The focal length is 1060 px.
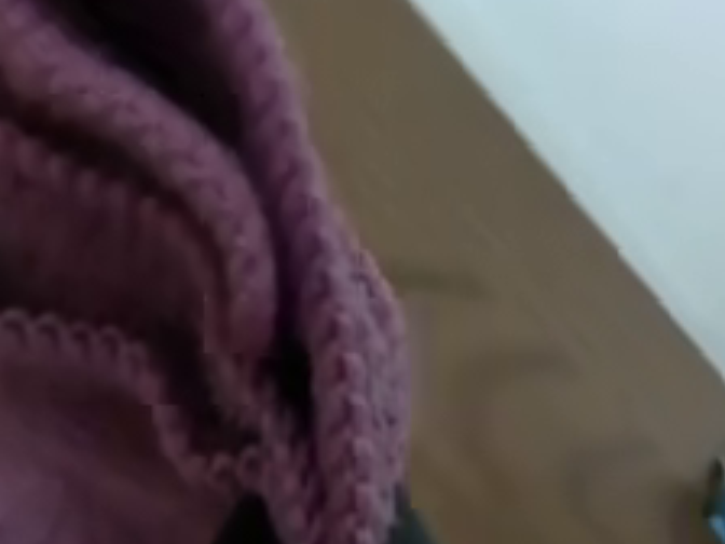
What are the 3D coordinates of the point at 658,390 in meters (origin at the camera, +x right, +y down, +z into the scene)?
(0.150, 0.059, 0.551)

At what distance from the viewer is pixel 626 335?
1.682 feet

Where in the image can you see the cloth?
(17,225)

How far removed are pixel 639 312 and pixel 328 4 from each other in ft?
0.916

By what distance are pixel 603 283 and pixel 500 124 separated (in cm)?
11.9

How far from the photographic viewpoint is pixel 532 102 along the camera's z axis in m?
0.407

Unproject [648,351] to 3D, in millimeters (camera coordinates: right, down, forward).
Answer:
(143, 38, 542)

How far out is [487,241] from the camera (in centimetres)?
39.8

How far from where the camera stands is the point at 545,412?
1.453 feet

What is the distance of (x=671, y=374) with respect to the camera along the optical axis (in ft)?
1.867

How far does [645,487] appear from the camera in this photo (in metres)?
0.539

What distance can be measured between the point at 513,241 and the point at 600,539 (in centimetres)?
16.0

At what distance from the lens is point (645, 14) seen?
1.186ft

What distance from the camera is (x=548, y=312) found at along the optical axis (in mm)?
444
